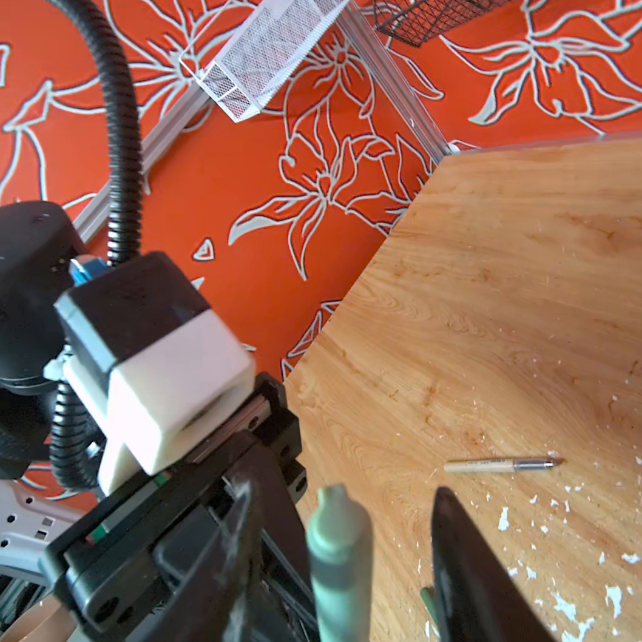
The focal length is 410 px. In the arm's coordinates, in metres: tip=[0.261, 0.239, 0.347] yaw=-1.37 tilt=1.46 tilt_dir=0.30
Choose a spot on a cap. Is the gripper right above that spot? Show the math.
Cap: pixel (338, 548)
Where the gripper would land: below the image
Offset right in the image: about 0.007 m
Offset up in the image: about -0.013 m, after correcting for the viewing angle (in raw pixels, the point is above the landing spot)
Image right, in the arm's axes = (cos(yaw), sin(yaw)) = (cos(-1.37), sin(-1.37)) = (0.199, -0.980)
Image up, in the arm's axes = (-sin(yaw), cos(yaw)) = (0.980, 0.199)
Move = offset right * image right + offset up * image up = 0.007 * (0.199, -0.980) + (-0.013) * (0.980, 0.199) = (-0.011, -0.009) m
Goal = tip + move = (0.261, 0.239) + (-0.011, -0.009) = (0.250, 0.230) m
Distance to move = sqrt((-0.011)^2 + (-0.009)^2) = 0.014 m
Lined up (within 0.02 m)? 0.014 < 0.02, so yes
